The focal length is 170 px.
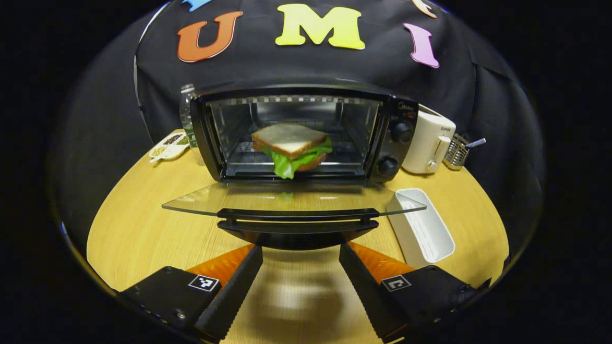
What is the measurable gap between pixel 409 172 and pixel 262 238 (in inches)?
14.14

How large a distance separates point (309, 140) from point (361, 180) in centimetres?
11.6

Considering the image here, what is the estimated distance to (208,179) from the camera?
304 millimetres

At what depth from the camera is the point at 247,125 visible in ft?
1.173

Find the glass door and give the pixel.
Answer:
[233,199]

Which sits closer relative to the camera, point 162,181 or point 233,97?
point 233,97

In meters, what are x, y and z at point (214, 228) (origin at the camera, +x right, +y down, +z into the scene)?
(-0.140, 0.097, 0.215)

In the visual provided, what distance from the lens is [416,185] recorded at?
299 millimetres

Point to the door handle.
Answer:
(298,225)

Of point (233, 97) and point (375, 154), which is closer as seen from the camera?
point (233, 97)

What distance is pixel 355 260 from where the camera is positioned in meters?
0.102

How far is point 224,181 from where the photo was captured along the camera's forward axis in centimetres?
27.1

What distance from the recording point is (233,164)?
0.279 metres

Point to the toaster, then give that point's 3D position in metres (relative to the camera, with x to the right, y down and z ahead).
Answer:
[431, 139], at (0.250, -0.075, 0.257)

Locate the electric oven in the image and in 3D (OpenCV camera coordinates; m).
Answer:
(397, 139), at (0.130, -0.053, 0.208)

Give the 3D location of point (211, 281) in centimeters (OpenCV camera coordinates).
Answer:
(-5.3, 7.0, 6.2)

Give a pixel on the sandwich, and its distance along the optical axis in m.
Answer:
(291, 147), 0.239 m

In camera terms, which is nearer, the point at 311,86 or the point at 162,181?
the point at 311,86

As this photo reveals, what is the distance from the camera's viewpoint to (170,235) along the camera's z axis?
18.7 cm

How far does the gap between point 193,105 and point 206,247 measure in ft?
0.755

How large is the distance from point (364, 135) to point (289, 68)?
1.469 ft

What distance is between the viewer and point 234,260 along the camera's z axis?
100mm
